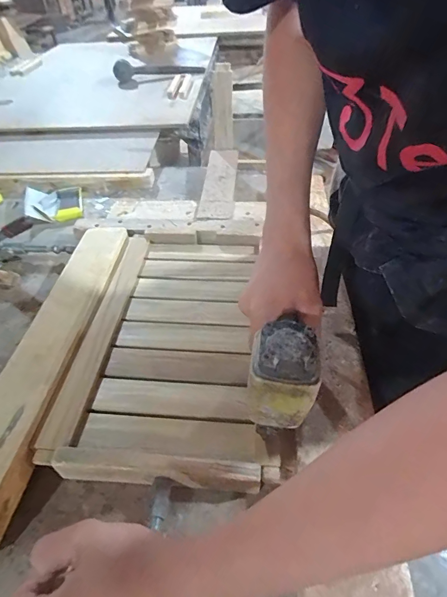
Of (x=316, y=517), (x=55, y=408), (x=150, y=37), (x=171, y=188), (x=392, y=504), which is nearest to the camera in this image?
(x=392, y=504)

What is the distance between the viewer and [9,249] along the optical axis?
2.403 feet

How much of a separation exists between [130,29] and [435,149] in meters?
2.06

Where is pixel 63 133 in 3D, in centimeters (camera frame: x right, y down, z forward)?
(-47.5, -49.0, 109.5)

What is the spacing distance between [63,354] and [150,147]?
27.30 inches

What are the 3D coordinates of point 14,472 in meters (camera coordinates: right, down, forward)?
(-0.228, 0.190, 0.402)

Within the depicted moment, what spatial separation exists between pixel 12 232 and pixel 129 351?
355 millimetres

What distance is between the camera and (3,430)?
16.67 inches

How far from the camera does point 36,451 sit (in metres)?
0.41

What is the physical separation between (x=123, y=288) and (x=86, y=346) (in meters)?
0.13

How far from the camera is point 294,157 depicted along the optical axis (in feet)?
1.20

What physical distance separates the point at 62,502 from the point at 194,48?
6.620ft

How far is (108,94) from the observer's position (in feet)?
5.06

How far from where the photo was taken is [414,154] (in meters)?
0.21

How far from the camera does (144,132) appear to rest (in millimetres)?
1051

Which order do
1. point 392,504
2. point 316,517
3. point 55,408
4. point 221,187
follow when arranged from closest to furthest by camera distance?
point 392,504 < point 316,517 < point 55,408 < point 221,187

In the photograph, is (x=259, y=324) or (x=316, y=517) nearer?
(x=316, y=517)

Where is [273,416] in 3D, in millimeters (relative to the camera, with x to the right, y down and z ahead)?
(46, 108, 337)

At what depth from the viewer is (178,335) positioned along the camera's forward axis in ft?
1.82

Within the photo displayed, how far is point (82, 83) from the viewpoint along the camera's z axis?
1515mm

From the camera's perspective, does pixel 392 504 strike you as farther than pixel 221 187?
No

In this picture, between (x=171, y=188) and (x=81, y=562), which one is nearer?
(x=81, y=562)

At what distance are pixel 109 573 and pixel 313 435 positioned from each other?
24.7cm
